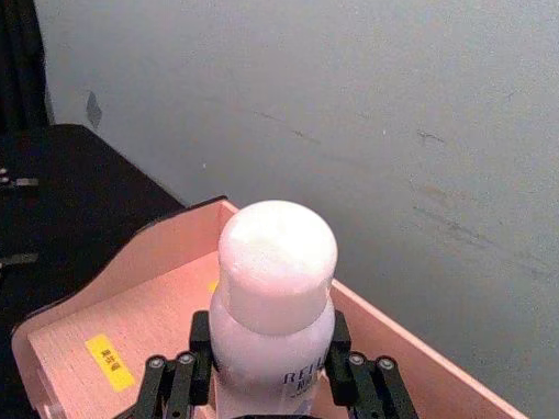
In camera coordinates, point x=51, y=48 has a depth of 32.2 in.
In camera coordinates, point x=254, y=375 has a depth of 5.3 in.
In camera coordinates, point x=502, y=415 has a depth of 9.3 in.
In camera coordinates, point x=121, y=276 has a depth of 13.2 in.
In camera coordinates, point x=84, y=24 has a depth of 26.6 in.
